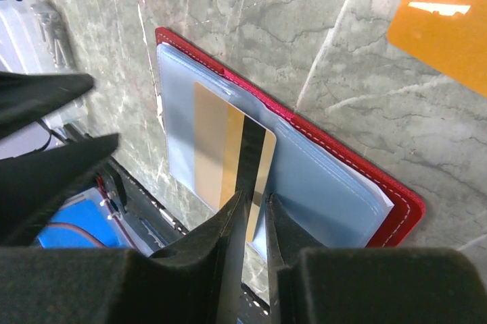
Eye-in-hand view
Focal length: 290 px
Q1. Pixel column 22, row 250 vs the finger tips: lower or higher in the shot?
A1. Lower.

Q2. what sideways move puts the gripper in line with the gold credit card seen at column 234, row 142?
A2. 1.0 centimeters left.

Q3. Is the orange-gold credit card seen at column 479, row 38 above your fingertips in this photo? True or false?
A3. True.

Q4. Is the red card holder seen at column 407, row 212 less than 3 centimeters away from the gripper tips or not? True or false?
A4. False.

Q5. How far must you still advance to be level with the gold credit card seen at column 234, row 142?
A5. 1.9 centimeters.

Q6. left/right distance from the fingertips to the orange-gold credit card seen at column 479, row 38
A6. 5.6 centimeters right.

